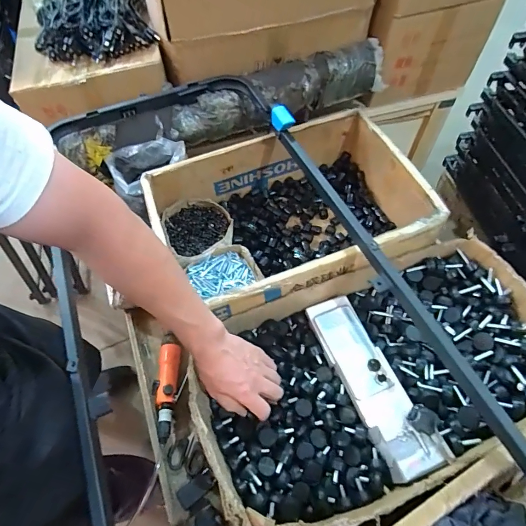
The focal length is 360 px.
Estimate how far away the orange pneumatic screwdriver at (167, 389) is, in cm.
71.2
